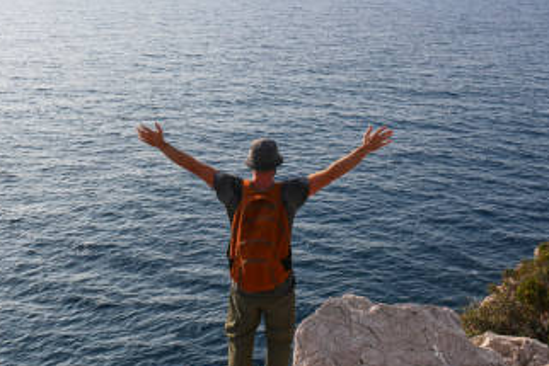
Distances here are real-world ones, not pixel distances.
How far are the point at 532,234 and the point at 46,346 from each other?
3064 centimetres

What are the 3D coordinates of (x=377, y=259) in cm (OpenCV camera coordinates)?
(629, 463, 3898)

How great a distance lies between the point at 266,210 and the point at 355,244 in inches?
1230

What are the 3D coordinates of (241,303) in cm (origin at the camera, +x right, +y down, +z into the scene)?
(-58, 208, 1111)

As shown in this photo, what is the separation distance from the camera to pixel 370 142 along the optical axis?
33.7ft

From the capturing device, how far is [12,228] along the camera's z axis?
42488mm

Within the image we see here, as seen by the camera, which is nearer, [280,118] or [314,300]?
[314,300]

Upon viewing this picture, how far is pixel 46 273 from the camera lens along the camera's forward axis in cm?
3746

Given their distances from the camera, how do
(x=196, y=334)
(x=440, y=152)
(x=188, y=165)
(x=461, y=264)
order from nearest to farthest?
(x=188, y=165) < (x=196, y=334) < (x=461, y=264) < (x=440, y=152)

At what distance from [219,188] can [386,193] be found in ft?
129

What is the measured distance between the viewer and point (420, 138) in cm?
6060

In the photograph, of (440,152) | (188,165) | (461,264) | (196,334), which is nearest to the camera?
(188,165)

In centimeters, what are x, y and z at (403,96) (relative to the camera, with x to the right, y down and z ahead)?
(1580, -1073, 7648)

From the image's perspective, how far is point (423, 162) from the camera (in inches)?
2135

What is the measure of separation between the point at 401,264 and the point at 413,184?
505 inches

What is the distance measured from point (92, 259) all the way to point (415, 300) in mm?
19369

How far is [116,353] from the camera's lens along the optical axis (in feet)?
101

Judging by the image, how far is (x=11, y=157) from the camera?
2176 inches

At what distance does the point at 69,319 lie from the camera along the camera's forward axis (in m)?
33.4

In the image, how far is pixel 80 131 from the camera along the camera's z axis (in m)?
63.0

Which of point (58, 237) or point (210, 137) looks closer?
point (58, 237)

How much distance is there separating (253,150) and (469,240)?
34.2m

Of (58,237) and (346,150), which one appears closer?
(58,237)
